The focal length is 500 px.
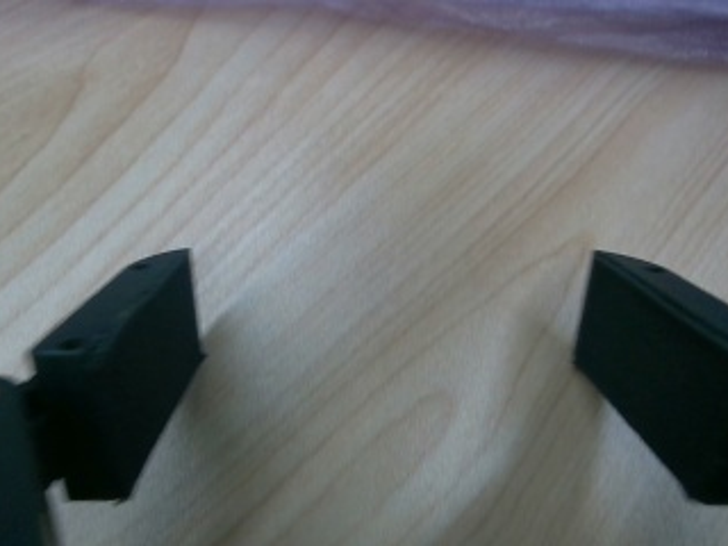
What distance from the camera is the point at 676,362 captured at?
70 mm

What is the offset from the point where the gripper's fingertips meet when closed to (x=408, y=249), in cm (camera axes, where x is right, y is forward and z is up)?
(0.4, 0.1, 0.7)

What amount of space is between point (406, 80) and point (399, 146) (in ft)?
0.07

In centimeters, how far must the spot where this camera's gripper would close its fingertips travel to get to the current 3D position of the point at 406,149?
3.6

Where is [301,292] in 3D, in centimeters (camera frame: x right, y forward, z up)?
(-1.4, 10.8, -0.4)

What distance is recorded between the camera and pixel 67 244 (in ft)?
0.36

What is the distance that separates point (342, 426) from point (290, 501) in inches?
0.64

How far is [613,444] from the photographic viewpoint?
95 mm

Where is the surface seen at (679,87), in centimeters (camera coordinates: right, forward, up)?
(8.6, 13.6, 5.1)

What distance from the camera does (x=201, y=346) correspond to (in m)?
0.10

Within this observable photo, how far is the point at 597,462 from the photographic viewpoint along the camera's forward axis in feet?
0.31

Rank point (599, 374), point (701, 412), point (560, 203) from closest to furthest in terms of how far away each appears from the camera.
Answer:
1. point (701, 412)
2. point (599, 374)
3. point (560, 203)

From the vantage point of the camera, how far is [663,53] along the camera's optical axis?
0.465 feet

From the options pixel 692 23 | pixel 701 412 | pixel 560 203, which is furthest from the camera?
pixel 692 23

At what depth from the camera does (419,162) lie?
123 mm

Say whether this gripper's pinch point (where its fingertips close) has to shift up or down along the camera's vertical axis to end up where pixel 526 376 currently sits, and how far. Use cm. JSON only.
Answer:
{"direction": "down", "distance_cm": 1.9}

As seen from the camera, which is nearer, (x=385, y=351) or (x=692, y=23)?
(x=385, y=351)

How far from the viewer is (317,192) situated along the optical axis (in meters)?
0.12

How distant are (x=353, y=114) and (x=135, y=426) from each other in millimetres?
93

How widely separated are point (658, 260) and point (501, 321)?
0.132 feet

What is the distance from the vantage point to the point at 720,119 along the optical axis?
13.1cm

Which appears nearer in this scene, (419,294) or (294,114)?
(419,294)

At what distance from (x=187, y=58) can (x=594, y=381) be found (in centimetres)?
13.1

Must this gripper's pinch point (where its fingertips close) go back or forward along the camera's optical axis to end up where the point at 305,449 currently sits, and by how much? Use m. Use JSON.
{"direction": "back", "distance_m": 0.018}

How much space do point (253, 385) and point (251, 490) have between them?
0.02 meters

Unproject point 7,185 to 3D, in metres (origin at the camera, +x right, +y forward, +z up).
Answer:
(-0.088, 0.118, 0.022)
